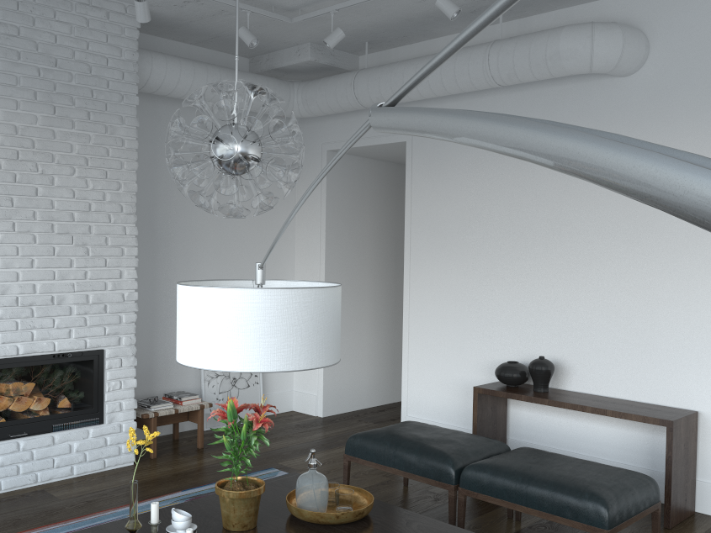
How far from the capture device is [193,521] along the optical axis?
3.12 m

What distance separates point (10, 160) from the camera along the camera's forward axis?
4.59 meters

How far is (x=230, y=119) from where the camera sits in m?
2.74

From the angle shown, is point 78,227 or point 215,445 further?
point 215,445

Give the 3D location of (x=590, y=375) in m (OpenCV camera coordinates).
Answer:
(1.57, 0.73, 5.00)

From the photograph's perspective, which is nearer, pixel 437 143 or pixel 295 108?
pixel 437 143

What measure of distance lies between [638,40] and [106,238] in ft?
12.1

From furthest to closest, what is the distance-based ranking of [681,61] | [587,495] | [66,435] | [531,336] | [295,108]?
1. [295,108]
2. [531,336]
3. [66,435]
4. [681,61]
5. [587,495]

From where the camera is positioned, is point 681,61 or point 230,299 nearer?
point 230,299

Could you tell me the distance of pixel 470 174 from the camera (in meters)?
5.67

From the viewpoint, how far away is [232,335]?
1.76 metres

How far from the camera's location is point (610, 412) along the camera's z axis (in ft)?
14.6

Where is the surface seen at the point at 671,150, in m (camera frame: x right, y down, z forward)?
(0.14, -0.05, 0.33)

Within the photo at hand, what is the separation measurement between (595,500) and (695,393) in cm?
152

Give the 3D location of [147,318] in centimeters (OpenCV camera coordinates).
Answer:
(-167, 41, 597)

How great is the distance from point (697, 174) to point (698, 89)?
4.76m

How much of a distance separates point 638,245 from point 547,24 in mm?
1673

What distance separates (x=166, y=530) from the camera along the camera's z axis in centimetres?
293

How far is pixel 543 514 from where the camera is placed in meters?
3.56

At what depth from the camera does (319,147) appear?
6.84 m

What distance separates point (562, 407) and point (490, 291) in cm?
116

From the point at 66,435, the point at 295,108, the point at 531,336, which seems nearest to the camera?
the point at 66,435

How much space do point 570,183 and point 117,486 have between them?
361cm
